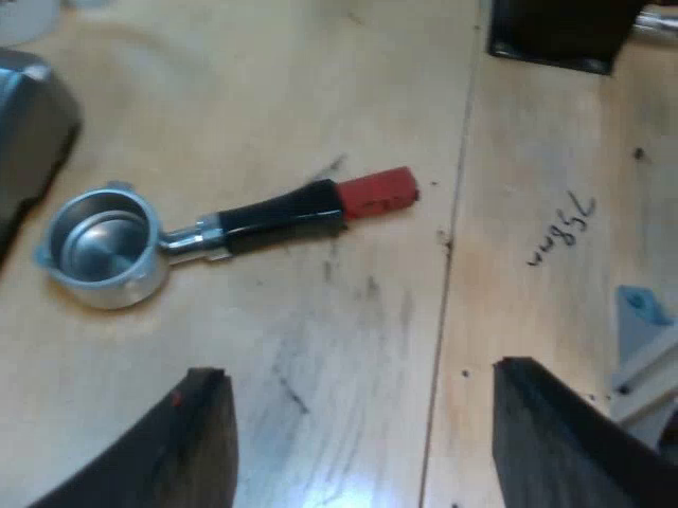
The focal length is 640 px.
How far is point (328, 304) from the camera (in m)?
0.365
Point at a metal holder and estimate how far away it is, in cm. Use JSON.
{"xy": [102, 248], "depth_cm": 35.5}
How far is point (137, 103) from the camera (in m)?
0.429
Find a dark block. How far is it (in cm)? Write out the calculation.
Location: (555, 32)
Edges: (487, 37), (627, 37)
Apparent size = 627 - 487 = 140 px
Actual size ≈ 9.5 cm
Depth = focal length · actual size / apparent size = 640 · 9.5 / 140 = 43.4 cm
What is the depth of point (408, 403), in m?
0.340
